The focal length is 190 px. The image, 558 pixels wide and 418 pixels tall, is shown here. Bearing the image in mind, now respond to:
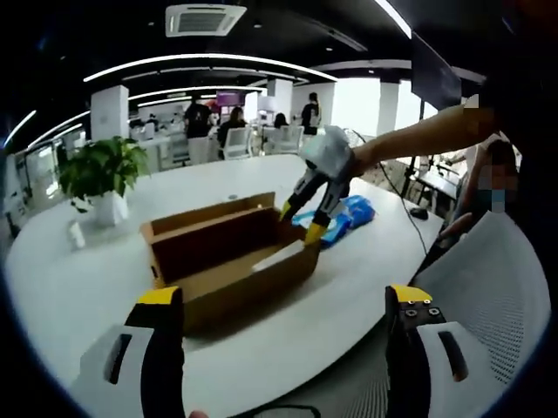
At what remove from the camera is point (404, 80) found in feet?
10.555

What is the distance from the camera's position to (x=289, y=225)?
1.296 ft

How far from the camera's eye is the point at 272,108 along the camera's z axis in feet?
12.321

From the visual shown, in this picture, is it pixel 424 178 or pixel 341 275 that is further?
pixel 424 178

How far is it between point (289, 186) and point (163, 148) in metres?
3.130

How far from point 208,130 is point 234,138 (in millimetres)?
507

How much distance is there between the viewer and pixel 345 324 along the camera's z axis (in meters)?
0.259

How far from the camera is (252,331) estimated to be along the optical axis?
24.4 centimetres

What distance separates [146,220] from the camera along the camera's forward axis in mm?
483

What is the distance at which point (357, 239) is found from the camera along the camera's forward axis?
0.481 metres

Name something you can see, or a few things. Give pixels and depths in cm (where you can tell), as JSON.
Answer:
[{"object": "cardboard box", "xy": [226, 261], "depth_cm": 37.6}, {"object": "white table", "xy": [79, 287]}]

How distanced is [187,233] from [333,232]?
13.55 inches

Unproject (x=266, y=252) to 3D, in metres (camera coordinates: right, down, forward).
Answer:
(-0.043, 0.102, 0.413)

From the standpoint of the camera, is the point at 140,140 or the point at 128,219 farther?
the point at 140,140

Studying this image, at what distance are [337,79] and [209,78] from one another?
14.607 feet

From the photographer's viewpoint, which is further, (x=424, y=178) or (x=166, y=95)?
(x=166, y=95)

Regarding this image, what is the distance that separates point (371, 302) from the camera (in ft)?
0.969

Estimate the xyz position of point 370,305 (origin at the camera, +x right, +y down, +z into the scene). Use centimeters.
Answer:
(16.3, 18.6, 29.1)
